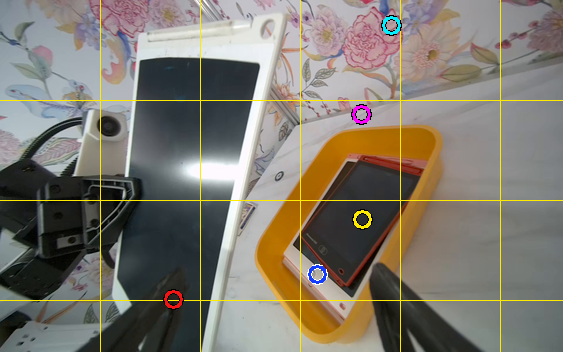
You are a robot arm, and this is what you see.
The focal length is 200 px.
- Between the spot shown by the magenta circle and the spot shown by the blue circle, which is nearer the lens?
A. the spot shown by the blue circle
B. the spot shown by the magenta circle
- A
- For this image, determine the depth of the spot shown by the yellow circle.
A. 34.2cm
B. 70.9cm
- A
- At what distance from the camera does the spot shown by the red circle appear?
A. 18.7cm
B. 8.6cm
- B
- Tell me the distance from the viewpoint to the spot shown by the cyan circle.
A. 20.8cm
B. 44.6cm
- B
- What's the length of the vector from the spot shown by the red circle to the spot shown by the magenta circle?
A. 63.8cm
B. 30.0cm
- A
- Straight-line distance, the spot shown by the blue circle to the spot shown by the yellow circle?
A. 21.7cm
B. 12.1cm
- B
